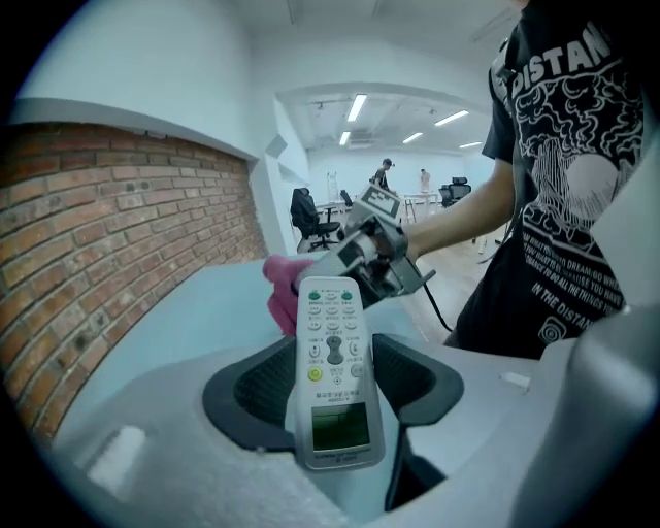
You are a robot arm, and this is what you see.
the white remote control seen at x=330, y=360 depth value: 81 mm.
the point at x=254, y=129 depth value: 1089 mm.
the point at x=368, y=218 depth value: 179 mm.
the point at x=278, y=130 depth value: 1134 mm.
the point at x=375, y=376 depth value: 82 mm.
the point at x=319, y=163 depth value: 4029 mm.
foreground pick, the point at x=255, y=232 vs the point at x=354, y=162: The point at x=255, y=232.
